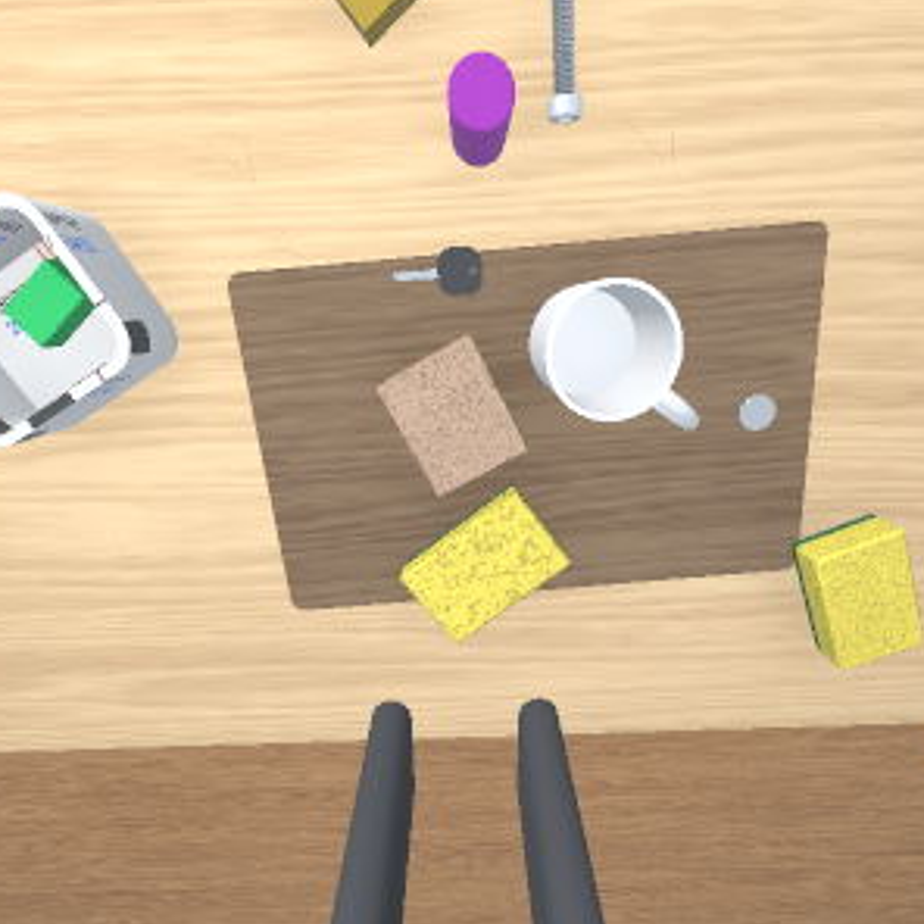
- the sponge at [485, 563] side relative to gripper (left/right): right
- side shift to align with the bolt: right: 5.5 centimetres
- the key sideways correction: left: 0.4 centimetres
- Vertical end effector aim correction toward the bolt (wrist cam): up
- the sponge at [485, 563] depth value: 42.7 centimetres
